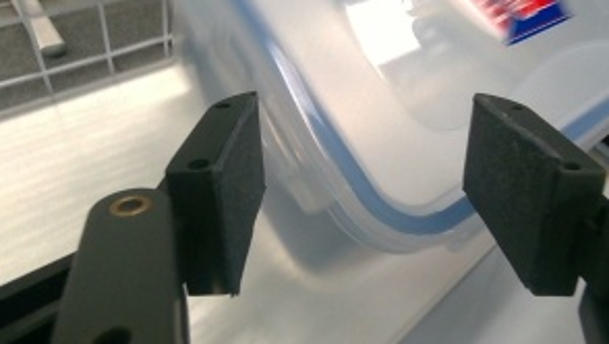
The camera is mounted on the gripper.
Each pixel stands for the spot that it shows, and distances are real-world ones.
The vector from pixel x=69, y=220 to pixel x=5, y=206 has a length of 5 cm.
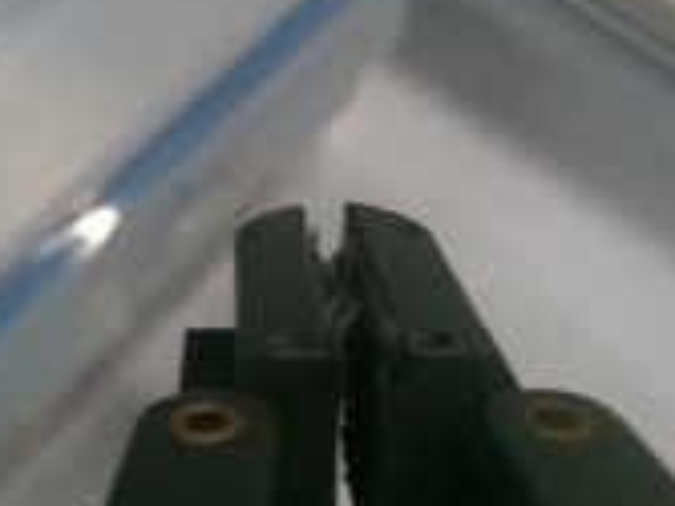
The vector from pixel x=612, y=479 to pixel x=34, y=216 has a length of 13 cm.
